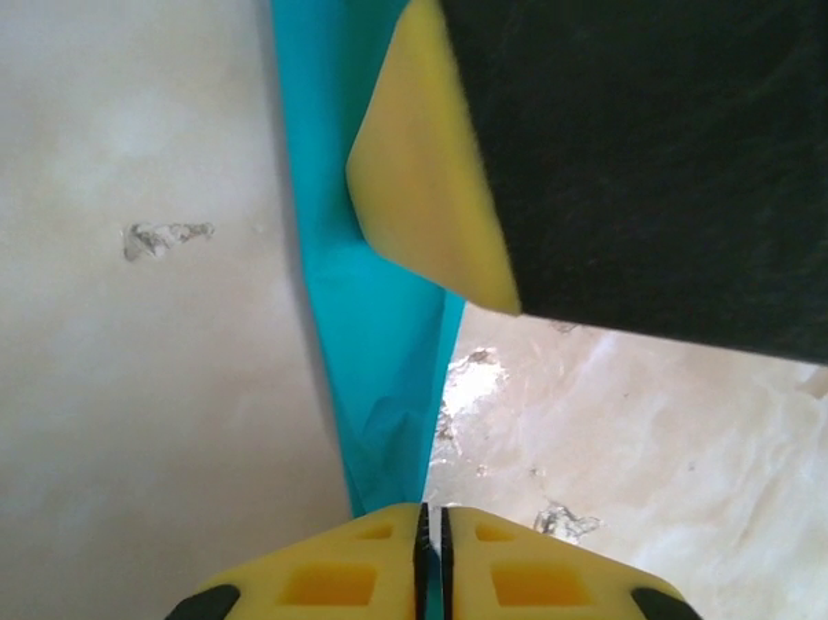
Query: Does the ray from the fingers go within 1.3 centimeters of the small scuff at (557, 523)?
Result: no
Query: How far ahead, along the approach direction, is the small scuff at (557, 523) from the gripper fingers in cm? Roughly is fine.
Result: 2 centimeters
